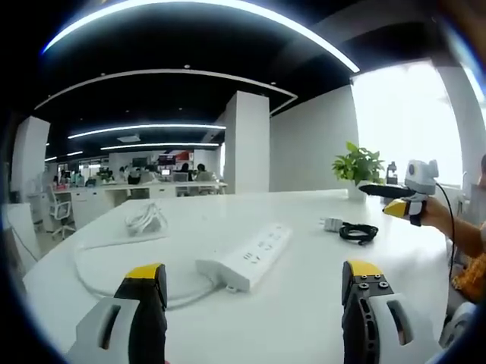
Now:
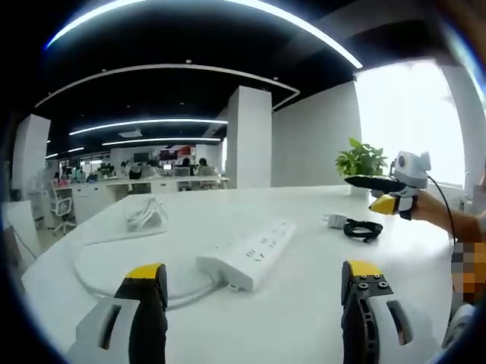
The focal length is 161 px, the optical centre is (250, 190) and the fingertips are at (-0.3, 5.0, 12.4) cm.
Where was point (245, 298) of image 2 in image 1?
[243, 299]
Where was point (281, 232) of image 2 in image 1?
[277, 236]
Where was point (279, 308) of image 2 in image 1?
[276, 308]
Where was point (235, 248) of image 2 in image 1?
[232, 252]
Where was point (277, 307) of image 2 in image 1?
[273, 307]
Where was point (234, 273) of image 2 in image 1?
[232, 275]
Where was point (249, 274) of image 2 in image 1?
[246, 276]
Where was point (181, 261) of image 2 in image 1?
[181, 264]
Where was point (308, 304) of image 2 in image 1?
[304, 304]
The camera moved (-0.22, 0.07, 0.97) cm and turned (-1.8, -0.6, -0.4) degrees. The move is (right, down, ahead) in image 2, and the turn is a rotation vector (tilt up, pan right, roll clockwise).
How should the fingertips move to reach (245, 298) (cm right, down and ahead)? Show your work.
Match in image 1: (243, 299)
Lens distortion: too large to triangulate
Depth: about 15.2 cm
Right of the camera: about -0.5 cm
Down from the camera: about 12.1 cm
From the fingertips = (right, down, depth) - fingertips = (-0.5, 12.1, 15.2) - (-0.3, 5.0, 12.4) = (-0.2, 7.1, 2.8) cm
Between the fingers? no
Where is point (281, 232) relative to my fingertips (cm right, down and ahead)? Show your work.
Match in image 1: (277, 236)
Lens distortion: small
With the camera's turn undone = (277, 236) rotated by (1.8, 0.6, 0.4) degrees = (278, 231)
Disparity in x = 278 - 281 = -3 px, too small to triangulate
Depth: about 28.0 cm
Right of the camera: about 5.6 cm
Down from the camera: about 7.5 cm
From the fingertips = (right, down, depth) - fingertips = (5.6, 7.5, 28.0) - (-0.3, 5.0, 12.4) = (5.9, 2.5, 15.6) cm
Between the fingers? no
